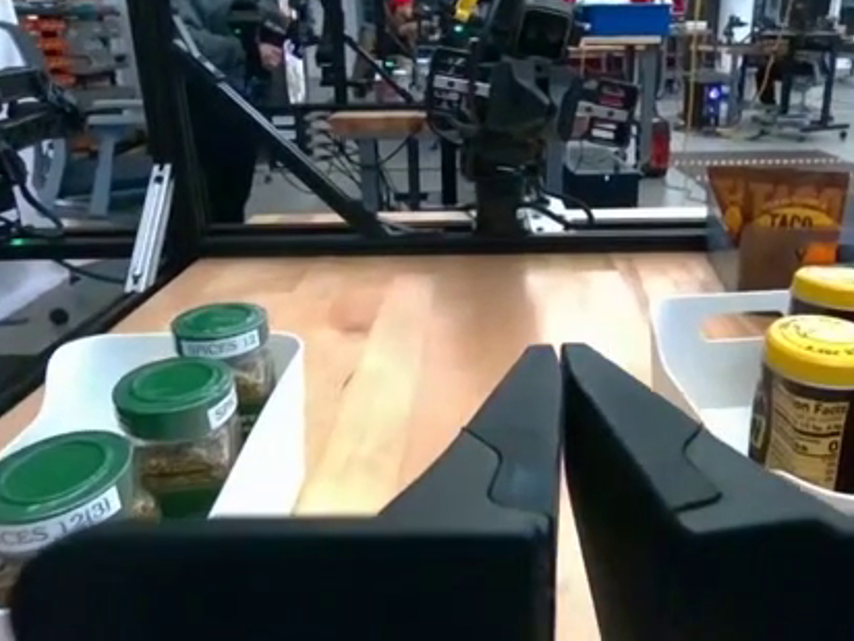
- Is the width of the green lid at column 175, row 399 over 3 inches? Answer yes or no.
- No.
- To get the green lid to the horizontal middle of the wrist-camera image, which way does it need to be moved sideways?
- Right.
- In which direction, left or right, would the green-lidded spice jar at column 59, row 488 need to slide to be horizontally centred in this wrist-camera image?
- Right.
